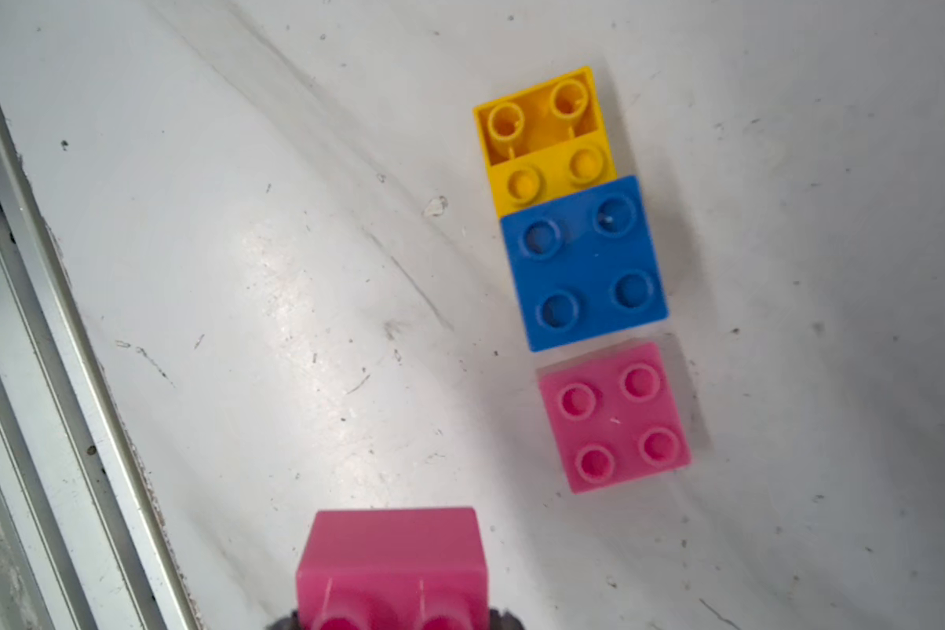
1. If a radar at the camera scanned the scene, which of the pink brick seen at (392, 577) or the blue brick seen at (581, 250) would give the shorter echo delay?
The pink brick
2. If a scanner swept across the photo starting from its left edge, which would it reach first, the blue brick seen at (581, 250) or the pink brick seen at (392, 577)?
The pink brick
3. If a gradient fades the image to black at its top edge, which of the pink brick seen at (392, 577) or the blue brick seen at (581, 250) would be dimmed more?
The blue brick
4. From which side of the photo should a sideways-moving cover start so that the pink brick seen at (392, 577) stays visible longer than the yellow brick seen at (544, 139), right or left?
Right
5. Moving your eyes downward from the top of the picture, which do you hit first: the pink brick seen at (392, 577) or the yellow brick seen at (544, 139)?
The yellow brick
